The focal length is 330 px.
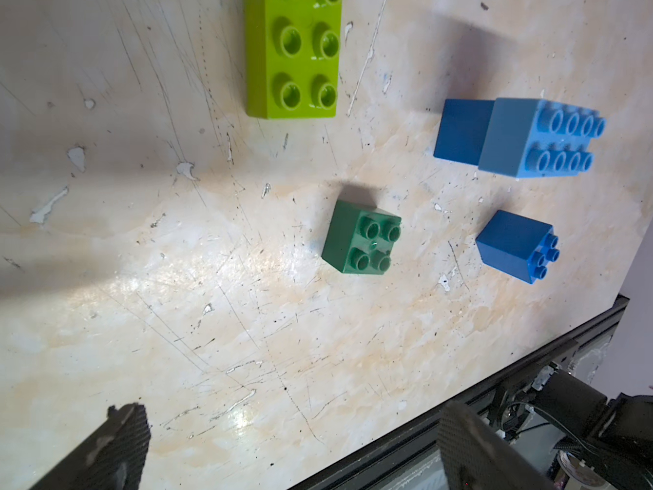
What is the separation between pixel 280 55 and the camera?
0.111 meters

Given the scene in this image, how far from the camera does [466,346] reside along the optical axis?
13.05 inches

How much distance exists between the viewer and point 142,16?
0.324ft

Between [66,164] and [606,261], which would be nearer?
[66,164]

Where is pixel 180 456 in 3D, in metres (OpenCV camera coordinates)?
(-0.079, 0.106, 0.169)

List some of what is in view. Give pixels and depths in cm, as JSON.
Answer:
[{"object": "blue square", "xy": [516, 244], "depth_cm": 25.6}, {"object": "dark green square", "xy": [361, 236], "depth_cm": 16.5}]

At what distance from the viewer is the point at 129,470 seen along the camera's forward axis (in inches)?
3.28

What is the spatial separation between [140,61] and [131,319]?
93 millimetres

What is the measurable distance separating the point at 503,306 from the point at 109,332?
34.5 cm

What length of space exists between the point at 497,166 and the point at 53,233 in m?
0.186

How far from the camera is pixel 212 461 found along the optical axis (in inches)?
7.25

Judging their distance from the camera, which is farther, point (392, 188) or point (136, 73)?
point (392, 188)

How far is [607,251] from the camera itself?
49.1 centimetres

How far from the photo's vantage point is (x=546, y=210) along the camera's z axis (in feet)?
1.089

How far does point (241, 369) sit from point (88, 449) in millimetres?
107

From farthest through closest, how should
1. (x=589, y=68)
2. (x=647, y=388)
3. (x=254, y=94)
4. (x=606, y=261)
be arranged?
(x=647, y=388) > (x=606, y=261) > (x=589, y=68) > (x=254, y=94)

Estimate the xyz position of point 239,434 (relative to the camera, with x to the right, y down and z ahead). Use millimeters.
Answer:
(-52, 104, 190)

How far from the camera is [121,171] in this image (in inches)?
4.31
